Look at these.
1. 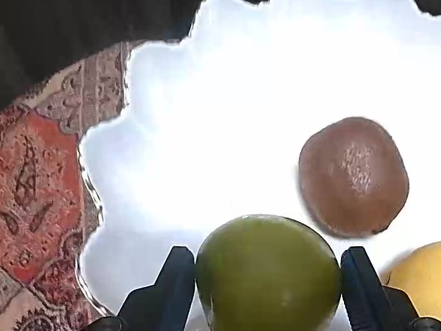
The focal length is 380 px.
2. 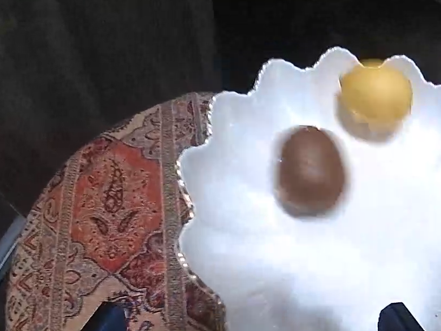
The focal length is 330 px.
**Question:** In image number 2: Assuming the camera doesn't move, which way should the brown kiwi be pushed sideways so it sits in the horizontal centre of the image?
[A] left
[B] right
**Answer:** A

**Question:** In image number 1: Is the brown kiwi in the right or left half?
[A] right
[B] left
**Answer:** A

